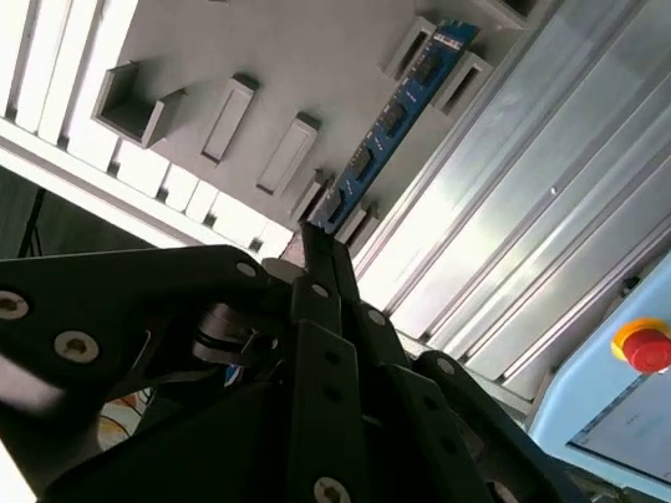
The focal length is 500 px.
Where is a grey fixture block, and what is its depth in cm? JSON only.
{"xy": [137, 118], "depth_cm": 32.3}
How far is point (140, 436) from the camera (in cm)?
7.1
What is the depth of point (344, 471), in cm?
7.2
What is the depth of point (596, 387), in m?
0.366
